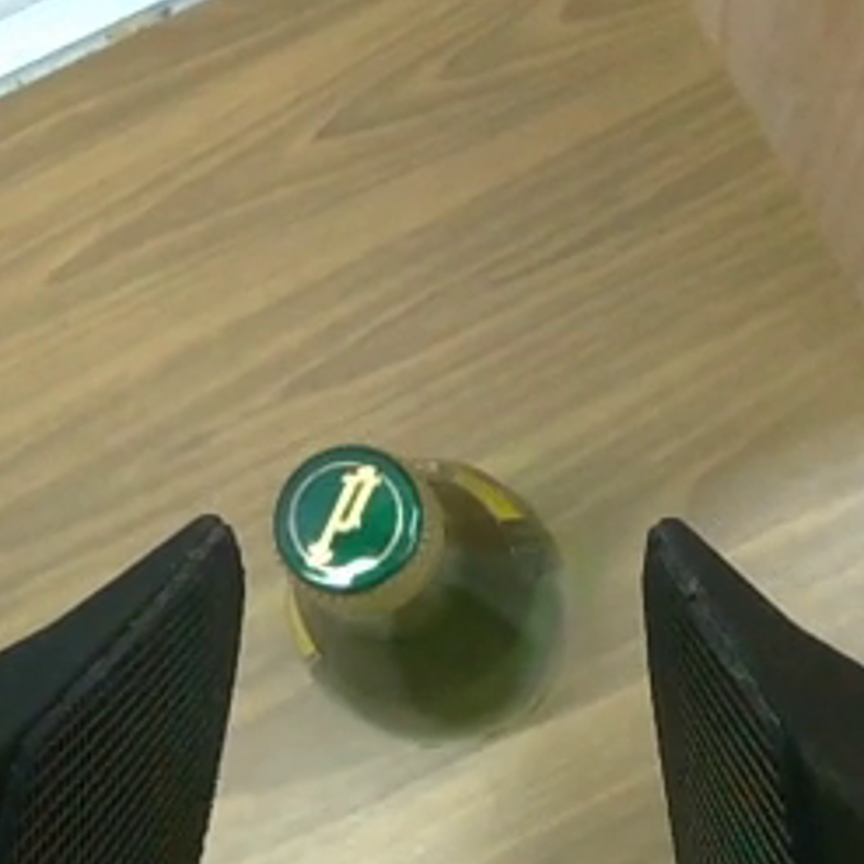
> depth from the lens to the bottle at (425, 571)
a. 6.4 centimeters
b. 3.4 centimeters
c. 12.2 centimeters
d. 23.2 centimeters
d.
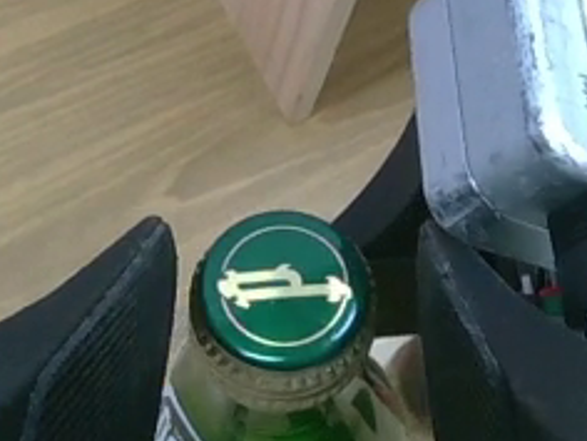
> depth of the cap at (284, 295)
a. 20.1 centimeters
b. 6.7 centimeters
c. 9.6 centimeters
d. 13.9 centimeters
d.
